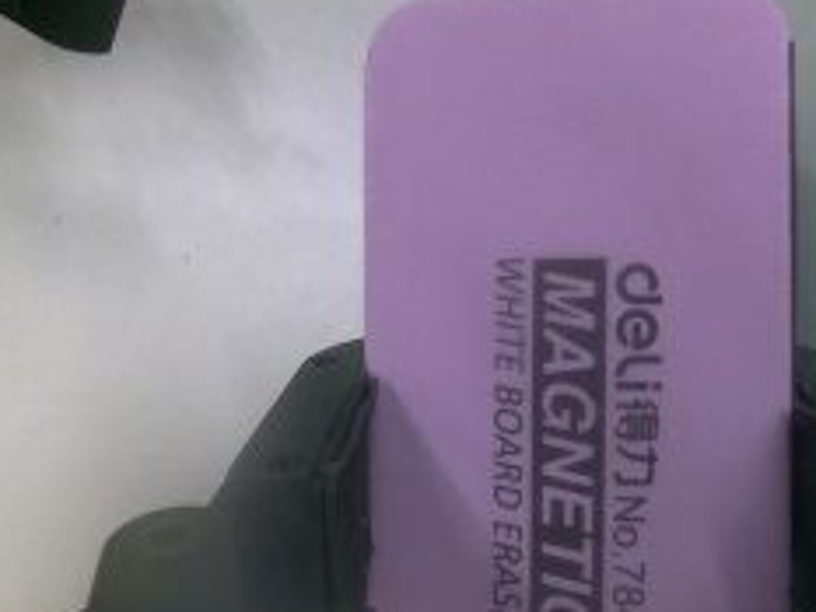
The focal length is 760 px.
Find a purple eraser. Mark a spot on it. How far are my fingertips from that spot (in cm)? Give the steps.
Where the fingertips would meet: at (559, 393), depth ≈ 11.2 cm
Purple eraser: at (579, 106), depth ≈ 7.6 cm
Ahead = object depth - fingertip depth = 7.6 - 11.2 = -3.6 cm
Right of the fingertips ≈ -0.1 cm
Down from the fingertips ≈ -3.1 cm
Distance = √(ahead² + right² + down²) = √((-3.6)² + (-0.1)² + (-3.1)²) = 4.8 cm
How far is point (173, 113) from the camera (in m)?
0.253
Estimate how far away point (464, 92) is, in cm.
7.8
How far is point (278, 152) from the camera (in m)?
0.245
